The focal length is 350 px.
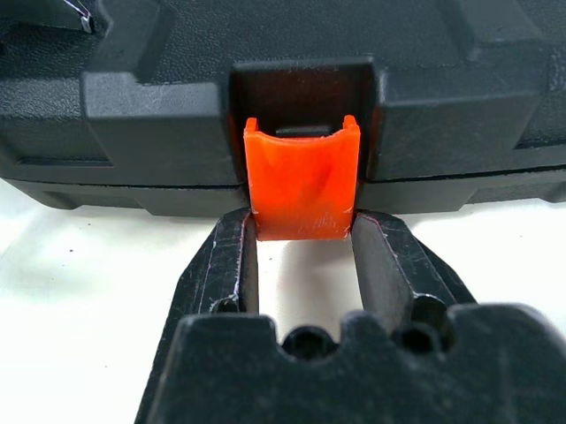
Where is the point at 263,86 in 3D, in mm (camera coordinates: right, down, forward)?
(-4, -32, 90)

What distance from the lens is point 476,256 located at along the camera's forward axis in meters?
0.121

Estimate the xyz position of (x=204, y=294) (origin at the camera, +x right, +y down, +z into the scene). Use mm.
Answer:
(-14, 16, 67)

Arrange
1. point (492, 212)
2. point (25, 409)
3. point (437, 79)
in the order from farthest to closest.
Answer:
1. point (492, 212)
2. point (25, 409)
3. point (437, 79)

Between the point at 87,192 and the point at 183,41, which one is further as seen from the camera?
the point at 87,192

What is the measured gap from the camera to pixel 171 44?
96 millimetres

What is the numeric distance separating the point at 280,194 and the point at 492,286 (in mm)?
79

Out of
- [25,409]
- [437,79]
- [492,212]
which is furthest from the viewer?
[492,212]

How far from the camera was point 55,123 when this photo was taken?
0.095 metres

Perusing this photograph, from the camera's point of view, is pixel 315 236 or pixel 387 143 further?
pixel 315 236

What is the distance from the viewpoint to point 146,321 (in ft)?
0.389

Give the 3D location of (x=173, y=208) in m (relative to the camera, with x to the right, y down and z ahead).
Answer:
(-0.037, -0.001, 0.122)

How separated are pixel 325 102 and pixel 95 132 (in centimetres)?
6.2

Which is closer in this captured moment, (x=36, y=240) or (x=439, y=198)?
(x=439, y=198)

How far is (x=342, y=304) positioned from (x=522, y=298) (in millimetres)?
58

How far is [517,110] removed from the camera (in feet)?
0.274

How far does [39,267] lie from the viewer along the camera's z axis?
130 mm

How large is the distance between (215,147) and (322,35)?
41mm

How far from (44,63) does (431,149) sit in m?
0.110

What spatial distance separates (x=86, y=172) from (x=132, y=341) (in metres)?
0.057

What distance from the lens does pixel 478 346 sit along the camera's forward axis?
0.178 feet

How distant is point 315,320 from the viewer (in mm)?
115

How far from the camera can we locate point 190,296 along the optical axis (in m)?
0.068
